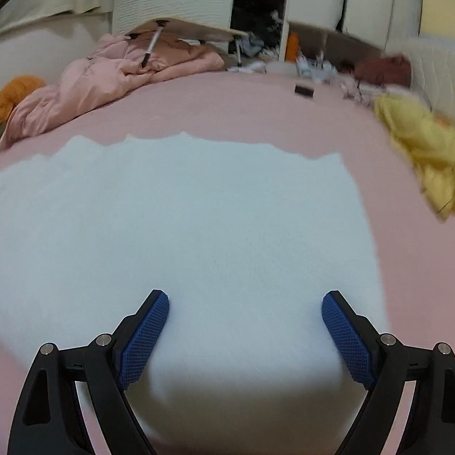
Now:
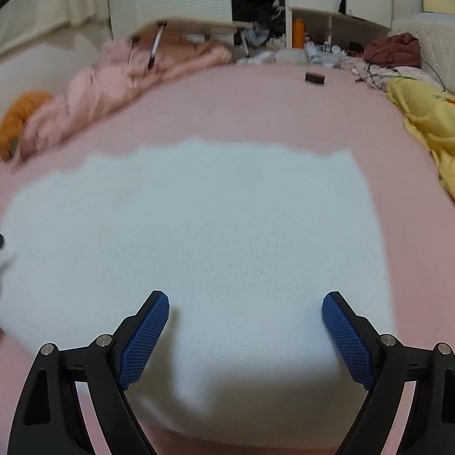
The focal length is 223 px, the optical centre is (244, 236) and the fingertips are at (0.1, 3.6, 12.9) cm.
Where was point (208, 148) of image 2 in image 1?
[199, 144]
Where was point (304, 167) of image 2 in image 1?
[295, 168]
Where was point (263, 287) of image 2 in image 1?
[259, 285]
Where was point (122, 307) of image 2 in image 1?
[109, 303]
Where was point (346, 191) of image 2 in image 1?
[336, 193]
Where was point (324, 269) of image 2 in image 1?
[319, 269]
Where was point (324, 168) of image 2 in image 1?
[315, 172]
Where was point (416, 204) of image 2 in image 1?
[402, 213]
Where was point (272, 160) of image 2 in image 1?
[262, 159]
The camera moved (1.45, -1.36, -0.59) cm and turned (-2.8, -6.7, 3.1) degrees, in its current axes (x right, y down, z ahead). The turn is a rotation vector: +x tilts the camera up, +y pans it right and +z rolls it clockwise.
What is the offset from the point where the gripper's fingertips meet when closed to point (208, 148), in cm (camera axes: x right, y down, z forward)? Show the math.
In image 1: (199, 144)
Lens distortion: too large to triangulate
Depth ≈ 26.0 cm
Right of the camera ≈ -4.5 cm
Down from the camera ≈ -10.8 cm
Offset = (right, down, depth) − fingertips = (-4.5, -10.8, 26.0) − (0.1, 3.6, 12.9) = (-4.6, -14.4, 13.1) cm
Between the fingers? no
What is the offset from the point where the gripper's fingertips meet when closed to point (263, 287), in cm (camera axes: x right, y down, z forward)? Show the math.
In image 1: (259, 285)
Lens distortion: small
With the camera's turn undone = (259, 285) rotated by (2.8, 6.7, -3.1) degrees = (288, 273)
Disparity in x = 288 − 263 = 25 px
Pixels from centre = 288 − 244 = 44 px
Depth = (focal length × move right − pixels from centre × move ahead) / disparity = (223 × 1.45 − 44 × (-0.59)) / 25 = (323.35 − (-25.96)) / 25 = 349.31 / 25 = 14.0 cm
Right of the camera = (x − centre x) × depth / focal length = (263 − 244) × 14.0 / 223 = 1.2 cm
Down from the camera = (y − centre y) × depth / focal length = (287 − 236) × 14.0 / 223 = 3.2 cm
Offset = (right, down, depth) − fingertips = (1.2, 3.2, 14.0) − (0.1, 3.6, 12.9) = (1.1, -0.4, 1.1) cm
Between the fingers? maybe
